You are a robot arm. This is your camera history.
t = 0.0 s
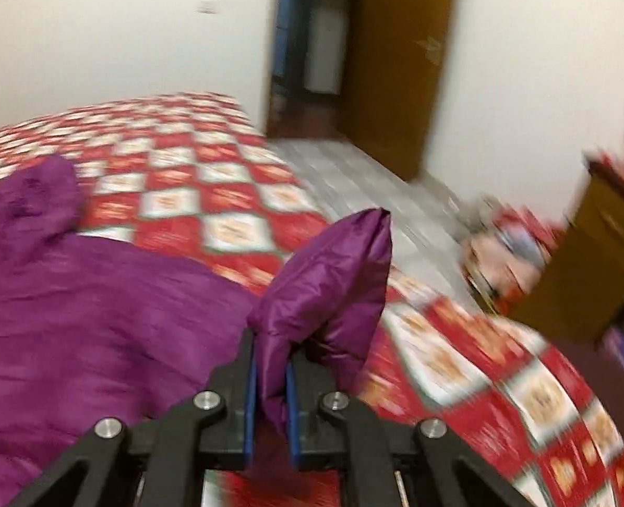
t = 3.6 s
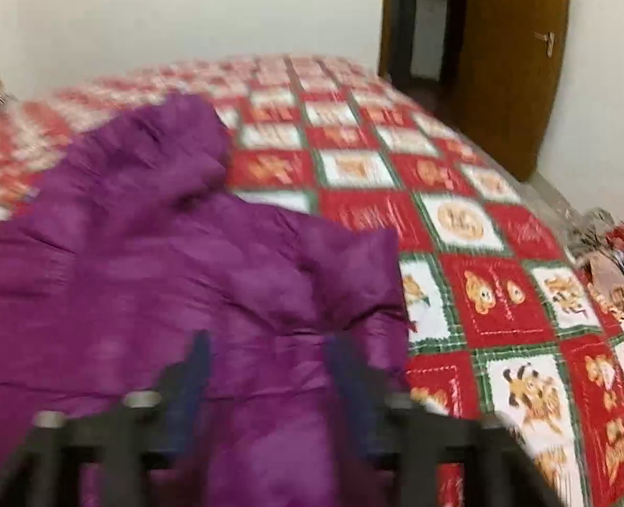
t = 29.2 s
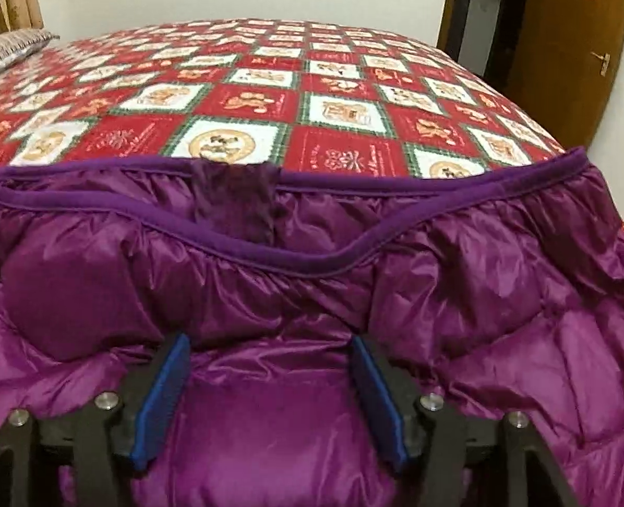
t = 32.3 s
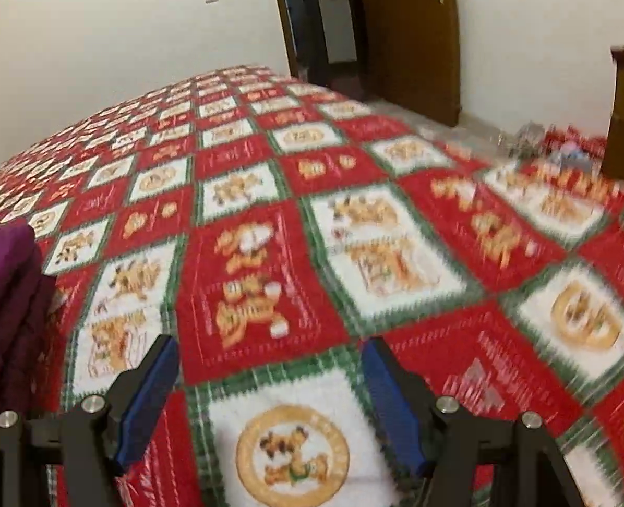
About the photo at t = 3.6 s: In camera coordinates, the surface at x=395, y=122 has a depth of 0.48 m.
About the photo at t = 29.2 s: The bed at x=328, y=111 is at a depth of 0.30 m.
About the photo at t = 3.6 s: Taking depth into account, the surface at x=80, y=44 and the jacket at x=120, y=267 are 2.11 m apart.
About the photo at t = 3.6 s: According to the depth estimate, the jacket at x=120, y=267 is 0.20 m from the camera.
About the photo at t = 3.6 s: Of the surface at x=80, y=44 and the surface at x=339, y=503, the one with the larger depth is the surface at x=80, y=44.
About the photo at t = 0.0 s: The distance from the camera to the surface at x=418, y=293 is 0.39 m.
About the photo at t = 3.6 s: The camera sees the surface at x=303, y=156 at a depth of 0.37 m.
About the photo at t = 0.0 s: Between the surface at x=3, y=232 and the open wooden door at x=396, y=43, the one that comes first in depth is the surface at x=3, y=232.
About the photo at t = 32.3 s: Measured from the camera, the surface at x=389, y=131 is 0.38 m away.
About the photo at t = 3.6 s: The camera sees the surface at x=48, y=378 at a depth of 0.13 m.
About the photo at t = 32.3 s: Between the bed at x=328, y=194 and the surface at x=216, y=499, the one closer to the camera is the surface at x=216, y=499.
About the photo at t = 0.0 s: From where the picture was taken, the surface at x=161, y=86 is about 1.70 m away.
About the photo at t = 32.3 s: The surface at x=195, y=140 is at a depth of 0.44 m.
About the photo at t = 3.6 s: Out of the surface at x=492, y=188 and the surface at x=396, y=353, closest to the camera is the surface at x=396, y=353.
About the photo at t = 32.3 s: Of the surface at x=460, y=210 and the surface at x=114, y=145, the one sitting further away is the surface at x=114, y=145.
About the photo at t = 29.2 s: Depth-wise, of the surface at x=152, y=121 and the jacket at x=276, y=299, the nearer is the jacket at x=276, y=299.
